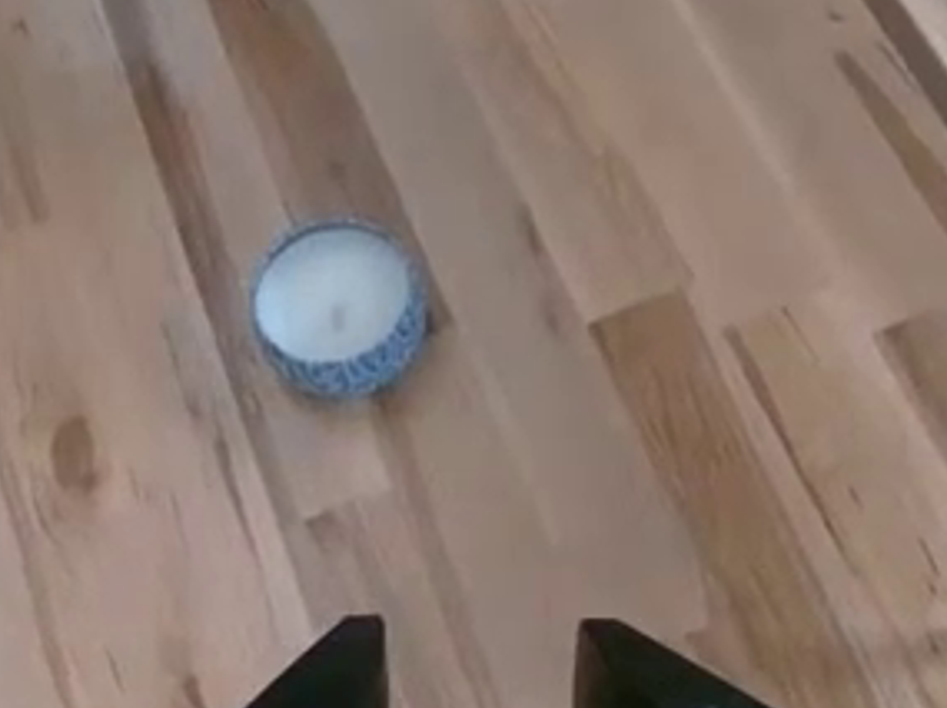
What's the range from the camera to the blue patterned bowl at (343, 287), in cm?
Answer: Maybe 38.6cm.
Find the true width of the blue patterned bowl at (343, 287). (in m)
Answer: I'd put it at 0.063m.
